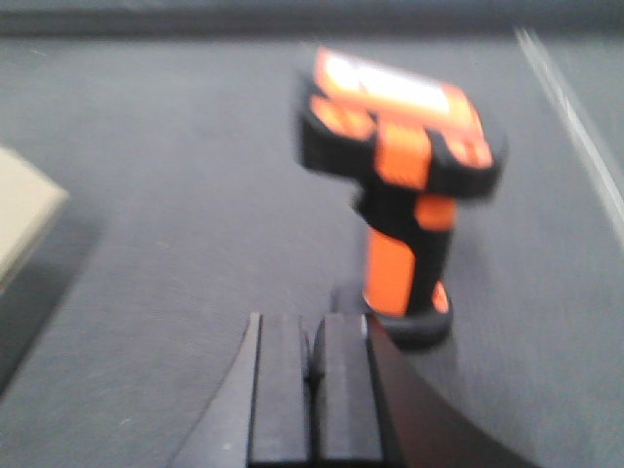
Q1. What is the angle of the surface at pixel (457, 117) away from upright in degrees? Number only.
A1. 66

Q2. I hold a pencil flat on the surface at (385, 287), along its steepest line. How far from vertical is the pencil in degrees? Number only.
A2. 2

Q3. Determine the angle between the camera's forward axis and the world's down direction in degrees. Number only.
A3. 48

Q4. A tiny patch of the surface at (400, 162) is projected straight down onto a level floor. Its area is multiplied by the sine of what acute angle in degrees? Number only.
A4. 8

